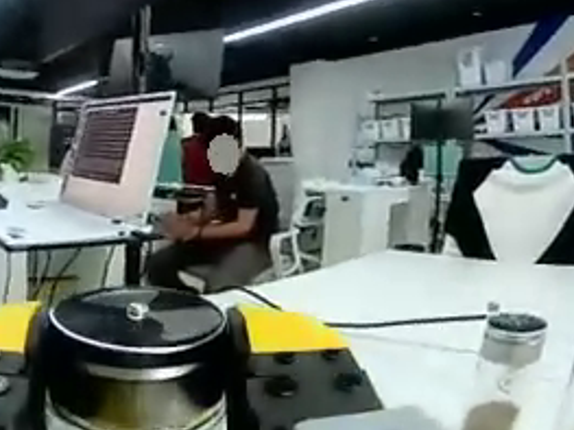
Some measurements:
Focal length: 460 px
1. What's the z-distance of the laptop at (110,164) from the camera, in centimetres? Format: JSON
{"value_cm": 86.7}
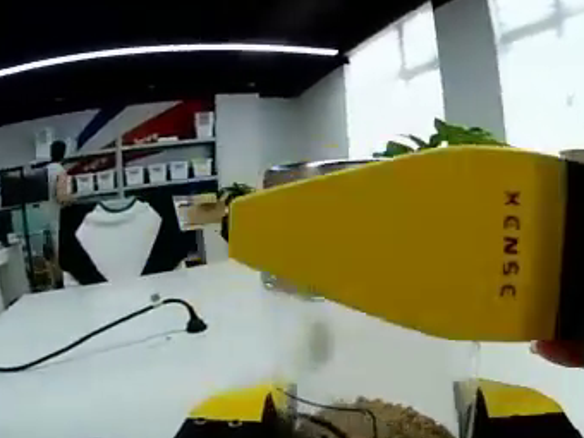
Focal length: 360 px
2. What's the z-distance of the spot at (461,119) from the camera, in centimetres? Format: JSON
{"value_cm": 270.1}
